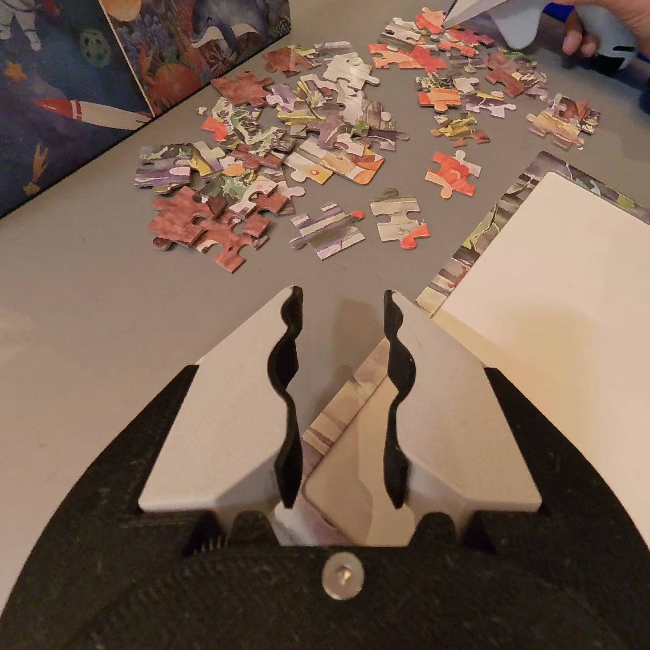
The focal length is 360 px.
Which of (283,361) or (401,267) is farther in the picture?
(401,267)

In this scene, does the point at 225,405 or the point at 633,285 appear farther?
the point at 633,285

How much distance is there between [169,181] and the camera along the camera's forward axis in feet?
0.717

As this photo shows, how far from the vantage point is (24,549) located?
0.456ft

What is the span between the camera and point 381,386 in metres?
0.173

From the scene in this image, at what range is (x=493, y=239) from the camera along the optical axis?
0.218 meters

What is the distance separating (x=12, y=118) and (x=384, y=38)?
0.918 feet

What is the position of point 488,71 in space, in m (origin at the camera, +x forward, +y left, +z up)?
(0.303, -0.143, 0.217)

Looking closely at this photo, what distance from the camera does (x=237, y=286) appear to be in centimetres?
19.5

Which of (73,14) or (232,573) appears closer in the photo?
(232,573)

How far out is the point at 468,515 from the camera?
0.061 meters

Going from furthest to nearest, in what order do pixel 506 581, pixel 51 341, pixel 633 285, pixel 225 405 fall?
pixel 633 285 > pixel 51 341 > pixel 225 405 > pixel 506 581

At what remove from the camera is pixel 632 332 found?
193 mm

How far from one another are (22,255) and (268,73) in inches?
8.28

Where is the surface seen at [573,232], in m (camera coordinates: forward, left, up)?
(0.224, -0.164, 0.060)

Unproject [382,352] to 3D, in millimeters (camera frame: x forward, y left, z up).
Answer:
(181, -30, -14)

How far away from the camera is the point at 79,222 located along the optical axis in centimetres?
20.8

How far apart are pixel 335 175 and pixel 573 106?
220mm

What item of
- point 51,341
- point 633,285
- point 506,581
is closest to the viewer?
point 506,581

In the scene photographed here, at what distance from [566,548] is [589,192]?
0.895ft

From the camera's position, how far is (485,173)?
9.66 inches

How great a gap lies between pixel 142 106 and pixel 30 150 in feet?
0.232

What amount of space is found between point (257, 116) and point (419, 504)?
266 millimetres
